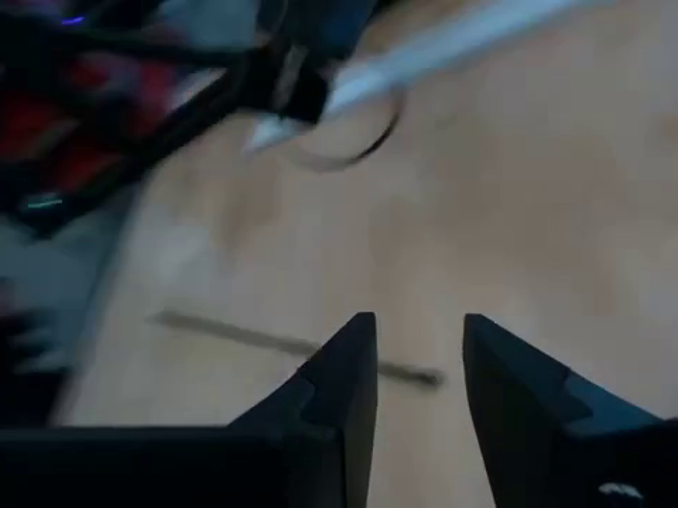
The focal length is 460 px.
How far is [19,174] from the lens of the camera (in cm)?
70.6

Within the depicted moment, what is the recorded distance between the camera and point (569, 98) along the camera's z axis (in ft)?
0.918

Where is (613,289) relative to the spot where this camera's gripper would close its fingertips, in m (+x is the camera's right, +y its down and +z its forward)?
(0.110, -0.002, 0.098)

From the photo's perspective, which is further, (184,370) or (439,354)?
(184,370)

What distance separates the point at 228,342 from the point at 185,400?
0.172ft

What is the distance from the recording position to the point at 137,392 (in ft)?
1.304

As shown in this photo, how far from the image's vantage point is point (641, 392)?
17.8 centimetres

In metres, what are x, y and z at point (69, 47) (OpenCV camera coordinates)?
(-0.295, -0.227, 0.522)

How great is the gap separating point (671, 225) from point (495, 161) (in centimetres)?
11.3

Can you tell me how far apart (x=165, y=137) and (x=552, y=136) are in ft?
1.654

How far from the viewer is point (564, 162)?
0.258 meters

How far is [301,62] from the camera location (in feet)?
0.978

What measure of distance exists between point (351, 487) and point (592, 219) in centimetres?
21.3

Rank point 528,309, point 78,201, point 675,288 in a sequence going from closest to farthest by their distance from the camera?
point 675,288 → point 528,309 → point 78,201

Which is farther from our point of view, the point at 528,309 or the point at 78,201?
the point at 78,201

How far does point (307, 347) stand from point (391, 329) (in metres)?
0.064

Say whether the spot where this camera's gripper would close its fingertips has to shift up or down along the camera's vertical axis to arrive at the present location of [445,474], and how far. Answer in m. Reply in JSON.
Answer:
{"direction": "down", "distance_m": 0.084}

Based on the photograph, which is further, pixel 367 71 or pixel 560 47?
pixel 367 71

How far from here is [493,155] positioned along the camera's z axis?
293 millimetres

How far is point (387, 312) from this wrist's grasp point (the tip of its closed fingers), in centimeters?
17.3

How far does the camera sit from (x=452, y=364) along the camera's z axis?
23.6 cm

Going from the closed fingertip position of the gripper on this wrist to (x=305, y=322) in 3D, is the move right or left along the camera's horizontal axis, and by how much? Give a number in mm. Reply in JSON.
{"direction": "left", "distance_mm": 41}

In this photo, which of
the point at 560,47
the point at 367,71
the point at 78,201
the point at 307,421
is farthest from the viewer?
the point at 78,201

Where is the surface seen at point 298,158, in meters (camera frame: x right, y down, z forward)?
(-0.037, -0.090, 0.437)

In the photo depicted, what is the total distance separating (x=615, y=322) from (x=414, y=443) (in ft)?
0.366

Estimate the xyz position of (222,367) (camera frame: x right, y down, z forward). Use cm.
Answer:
(-8.6, 8.5, 34.9)

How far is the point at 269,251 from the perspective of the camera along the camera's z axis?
1.274ft
